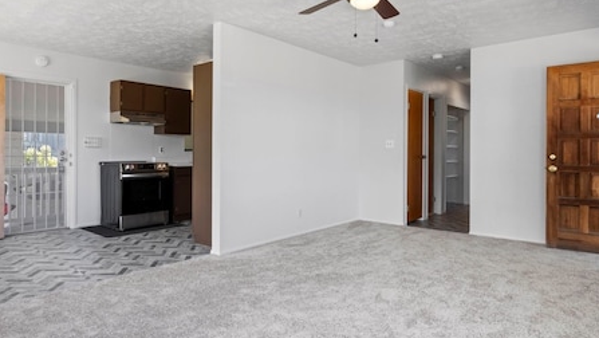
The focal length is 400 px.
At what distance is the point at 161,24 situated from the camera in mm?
4281

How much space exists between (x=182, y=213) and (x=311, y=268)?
3206 mm

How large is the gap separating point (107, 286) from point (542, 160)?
5173 millimetres

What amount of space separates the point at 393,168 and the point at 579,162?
2302 millimetres

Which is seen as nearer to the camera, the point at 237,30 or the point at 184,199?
the point at 237,30

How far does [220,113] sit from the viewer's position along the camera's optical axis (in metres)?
4.26

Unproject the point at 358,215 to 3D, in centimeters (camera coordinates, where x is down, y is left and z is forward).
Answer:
(77, -95, 683)

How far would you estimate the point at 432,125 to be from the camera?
7.67m

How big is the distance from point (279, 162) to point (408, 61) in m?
2.80

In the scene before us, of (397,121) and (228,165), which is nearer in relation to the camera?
(228,165)

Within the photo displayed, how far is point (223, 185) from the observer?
14.1 feet

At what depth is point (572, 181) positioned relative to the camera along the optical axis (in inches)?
195

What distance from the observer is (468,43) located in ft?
17.9

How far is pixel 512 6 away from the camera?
13.5 ft

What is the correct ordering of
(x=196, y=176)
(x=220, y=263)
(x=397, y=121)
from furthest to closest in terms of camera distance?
(x=397, y=121), (x=196, y=176), (x=220, y=263)

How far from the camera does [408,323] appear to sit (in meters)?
2.73

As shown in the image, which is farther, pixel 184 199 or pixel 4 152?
pixel 184 199

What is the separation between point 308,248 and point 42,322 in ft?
9.52

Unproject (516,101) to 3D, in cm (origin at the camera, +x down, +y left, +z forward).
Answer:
(-88, -276, 548)

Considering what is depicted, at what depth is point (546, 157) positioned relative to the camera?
17.0 ft

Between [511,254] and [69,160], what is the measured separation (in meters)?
5.95

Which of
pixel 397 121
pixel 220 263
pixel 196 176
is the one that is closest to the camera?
pixel 220 263

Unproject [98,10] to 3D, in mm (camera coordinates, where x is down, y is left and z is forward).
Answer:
(-1606, 2035, 3751)
